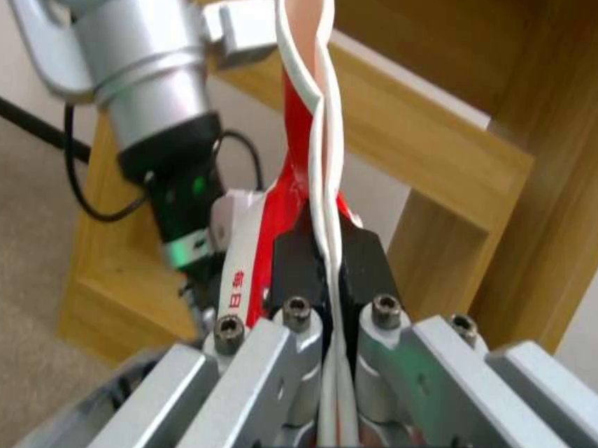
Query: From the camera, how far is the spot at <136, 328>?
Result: Depth: 51.6 centimeters.
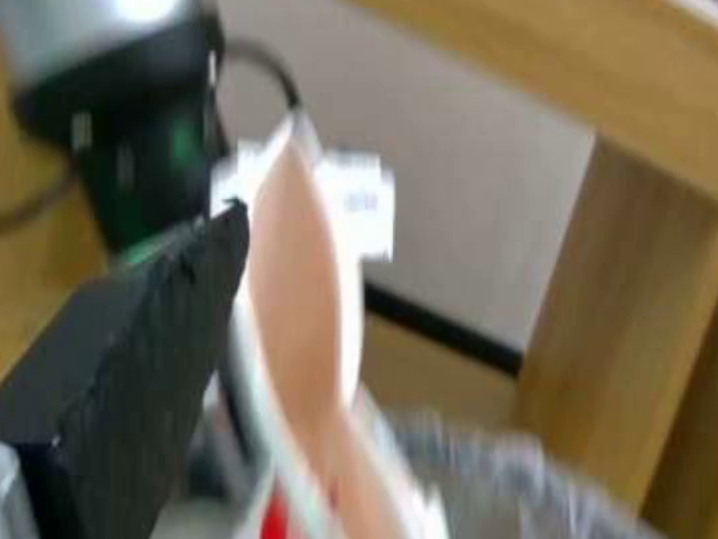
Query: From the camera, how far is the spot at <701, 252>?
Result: Depth: 47.9 centimeters.
